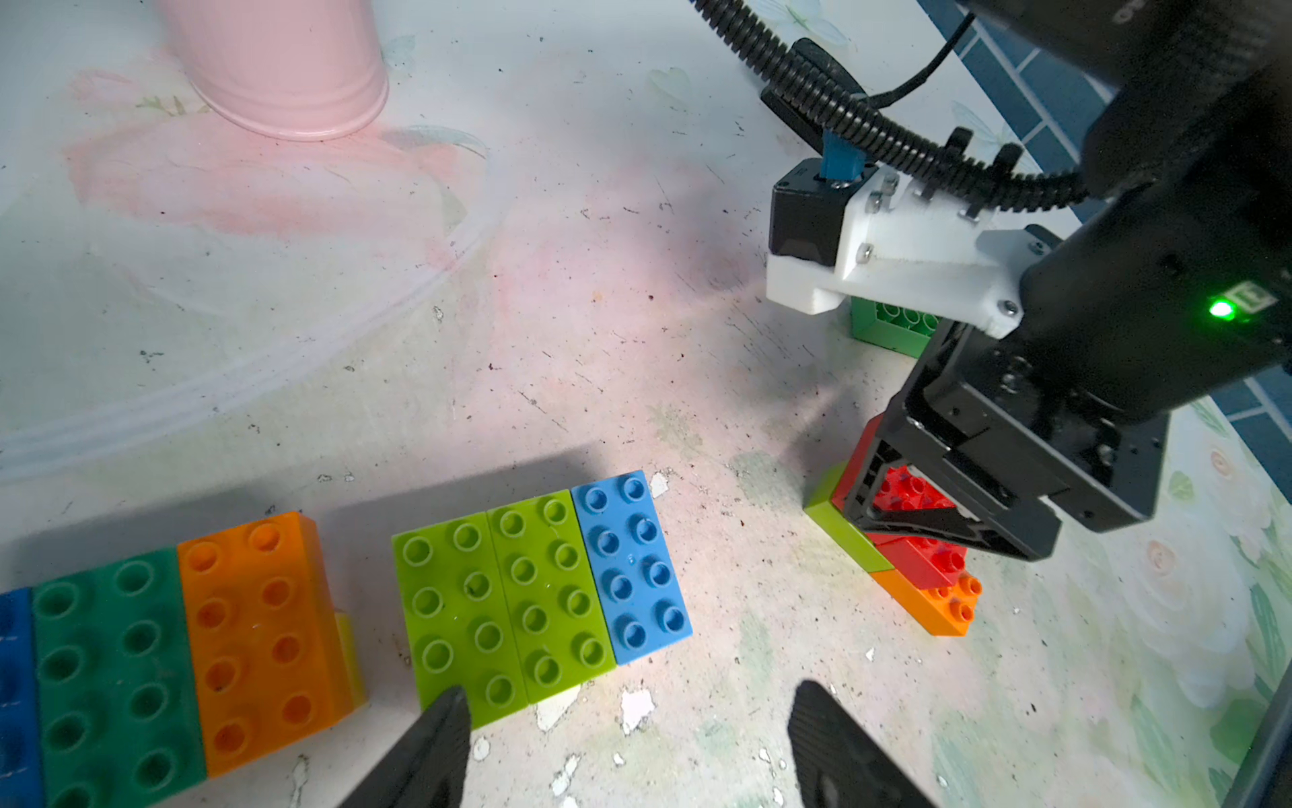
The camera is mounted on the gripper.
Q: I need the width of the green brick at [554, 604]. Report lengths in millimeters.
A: About 31 millimeters, judging by the image.
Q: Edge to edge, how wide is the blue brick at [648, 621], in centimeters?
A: About 3.0 centimeters, judging by the image.
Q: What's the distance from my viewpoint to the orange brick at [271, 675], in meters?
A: Roughly 0.134 meters from the viewpoint.
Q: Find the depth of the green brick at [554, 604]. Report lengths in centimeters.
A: About 16.1 centimeters.
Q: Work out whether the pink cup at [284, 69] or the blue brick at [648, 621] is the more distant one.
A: The pink cup, by depth.
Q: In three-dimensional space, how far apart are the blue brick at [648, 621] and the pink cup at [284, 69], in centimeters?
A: Approximately 27.8 centimeters.
